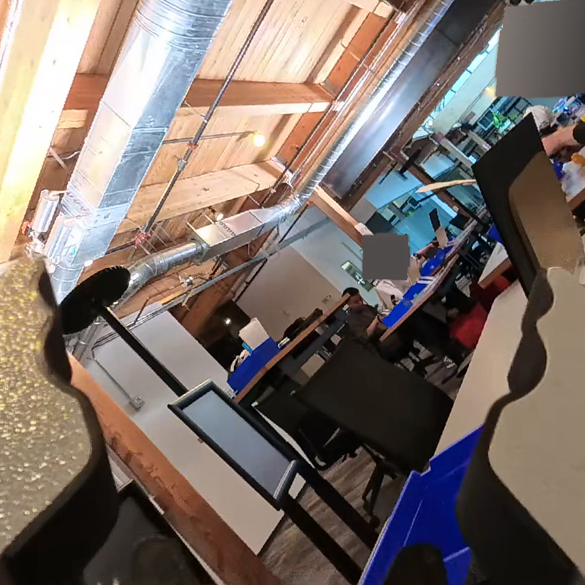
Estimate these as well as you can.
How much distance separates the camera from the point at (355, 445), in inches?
That's 133.4 in.
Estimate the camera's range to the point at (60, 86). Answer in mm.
Somewhere near 2547 mm.
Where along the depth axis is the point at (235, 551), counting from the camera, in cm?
The point at (235, 551) sits about 302.2 cm away.
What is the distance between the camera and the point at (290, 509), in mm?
About 2089 mm.
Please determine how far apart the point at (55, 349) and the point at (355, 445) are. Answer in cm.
It's about 347.0 cm.
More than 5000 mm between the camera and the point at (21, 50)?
no
